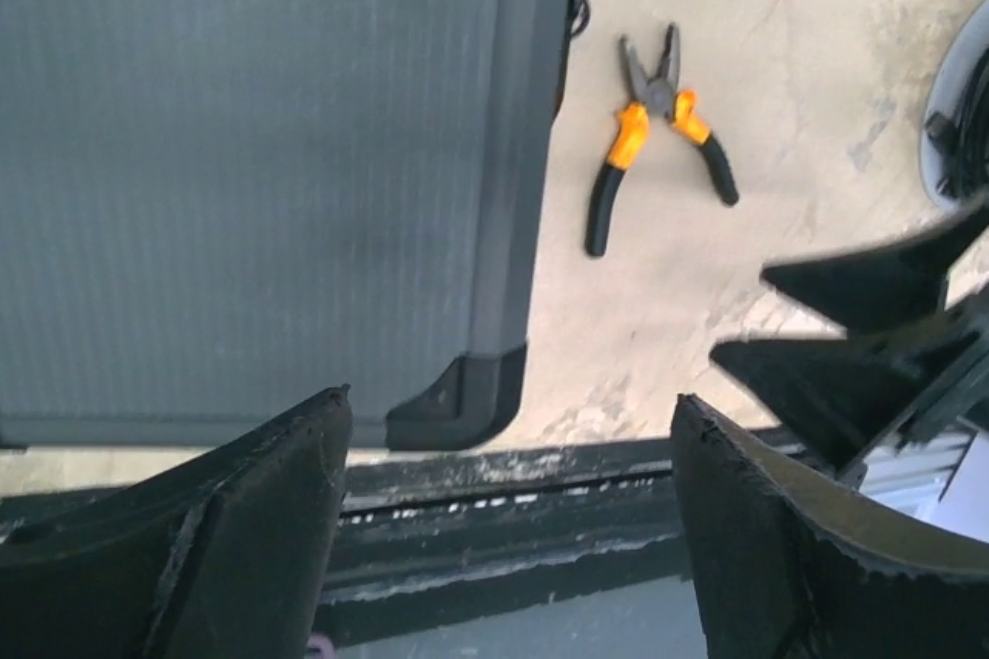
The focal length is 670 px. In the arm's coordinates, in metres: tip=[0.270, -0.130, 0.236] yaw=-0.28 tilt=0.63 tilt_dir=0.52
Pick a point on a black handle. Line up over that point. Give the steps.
Black handle: at (611, 176)
Spot straight below the gripper: (413, 287)
Offset right in the picture: about 0.163 m
Offset up in the picture: about -0.011 m (as if seen from straight overhead; perspective puts the point's pixel above the landing spot)
Picture right, in the arm's axes = (cos(yaw), sin(yaw)) = (cos(-0.28), sin(-0.28)) = (0.961, -0.276)
Picture up, in the arm's axes = (-sin(yaw), cos(yaw)) = (0.276, 0.961)
Move = offset right * picture right + offset up * picture up = 0.163 * (0.961, -0.276) + (-0.011) * (0.276, 0.961) = (0.154, -0.056) m
New position = tip + move = (0.270, -0.130) + (0.154, -0.056) = (0.424, -0.186) m
Distance to move = sqrt(0.154^2 + (-0.056)^2) = 0.164 m
Already lined up (within 0.02 m)? 0.164 >= 0.02, so no
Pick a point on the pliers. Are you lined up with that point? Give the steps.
Pliers: at (658, 99)
Spot straight below the gripper: (413, 287)
Offset right in the picture: about 0.192 m
Offset up in the picture: about 0.032 m
Picture right, in the arm's axes = (cos(yaw), sin(yaw)) = (cos(-0.28), sin(-0.28)) = (0.961, -0.276)
Picture up, in the arm's axes = (-sin(yaw), cos(yaw)) = (0.276, 0.961)
Move = offset right * picture right + offset up * picture up = 0.192 * (0.961, -0.276) + 0.032 * (0.276, 0.961) = (0.193, -0.022) m
New position = tip + move = (0.270, -0.130) + (0.193, -0.022) = (0.463, -0.152) m
Distance to move = sqrt(0.193^2 + (-0.022)^2) = 0.194 m
Lined up (within 0.02 m)? 0.194 >= 0.02, so no
